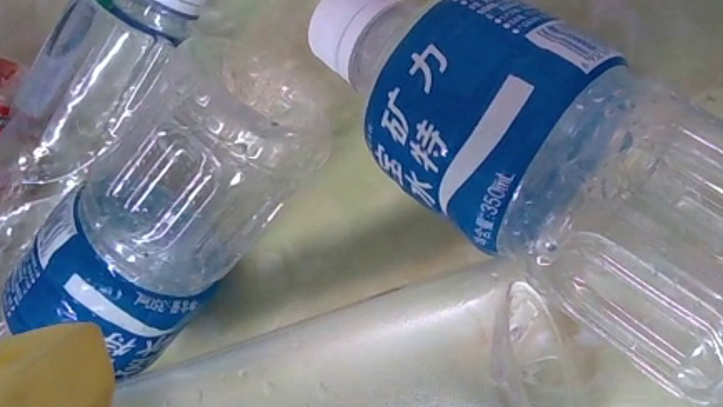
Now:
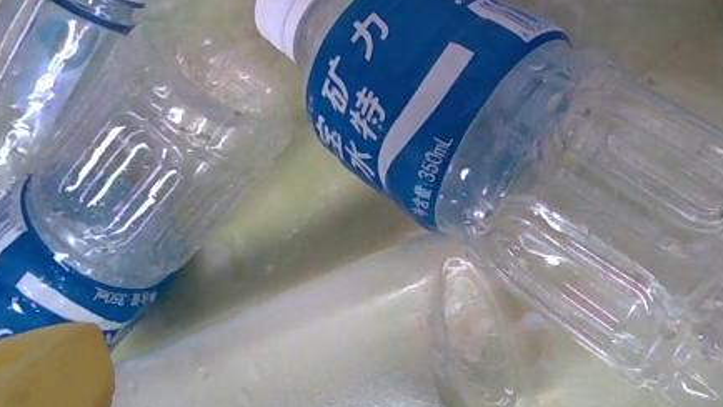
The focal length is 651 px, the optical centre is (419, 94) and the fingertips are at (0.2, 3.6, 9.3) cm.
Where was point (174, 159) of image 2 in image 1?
[211, 167]
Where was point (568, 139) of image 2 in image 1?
[632, 174]
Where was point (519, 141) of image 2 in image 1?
[583, 177]
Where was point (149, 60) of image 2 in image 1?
[193, 71]
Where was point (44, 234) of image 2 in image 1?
[92, 238]
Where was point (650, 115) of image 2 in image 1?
[715, 151]
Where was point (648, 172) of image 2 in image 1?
[714, 208]
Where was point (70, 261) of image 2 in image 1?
[115, 264]
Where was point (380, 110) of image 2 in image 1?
[441, 144]
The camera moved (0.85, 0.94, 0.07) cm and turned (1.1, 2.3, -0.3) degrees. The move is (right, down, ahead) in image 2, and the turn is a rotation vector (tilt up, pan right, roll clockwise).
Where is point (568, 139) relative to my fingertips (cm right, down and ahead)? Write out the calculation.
Same point in image 1: (632, 174)
Lens distortion: small
Corrected for the turn = (632, 174) rotated by (-1.1, -2.3, 0.3) degrees = (603, 187)
Parallax in y = 187 - 139 = 48 px
Pixels from centre = 187 - 94 = 93 px
Depth = (focal length * move down - pixels from centre * move ahead) / parallax = (651 * 0.94 - 93 * 0.07) / 48 = (611.94 - 6.51) / 48 = 605.43 / 48 = 12.6 cm
Right of the camera = (x - centre x) * depth / focal length = (568 - 419) * 12.6 / 651 = 2.9 cm
Down from the camera = (y - centre y) * depth / focal length = (139 - 94) * 12.6 / 651 = 0.9 cm
Offset = (right, down, depth) - fingertips = (2.9, 0.9, 12.6) - (0.2, 3.6, 9.3) = (2.7, -2.7, 3.3) cm
Between the fingers? no
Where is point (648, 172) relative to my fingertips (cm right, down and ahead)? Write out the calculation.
Same point in image 1: (714, 208)
Lens distortion: small
Corrected for the turn = (714, 208) rotated by (-1.1, -2.3, 0.3) degrees = (683, 220)
Parallax in y = 220 - 172 = 48 px
Pixels from centre = 220 - 94 = 126 px
Depth = (focal length * move down - pixels from centre * move ahead) / parallax = (651 * 0.94 - 126 * 0.07) / 48 = (611.94 - 8.82) / 48 = 603.12 / 48 = 12.6 cm
Right of the camera = (x - centre x) * depth / focal length = (648 - 419) * 12.6 / 651 = 4.4 cm
Down from the camera = (y - centre y) * depth / focal length = (172 - 94) * 12.6 / 651 = 1.5 cm
Offset = (right, down, depth) - fingertips = (4.4, 1.5, 12.6) - (0.2, 3.6, 9.3) = (4.2, -2.1, 3.3) cm
Between the fingers? no
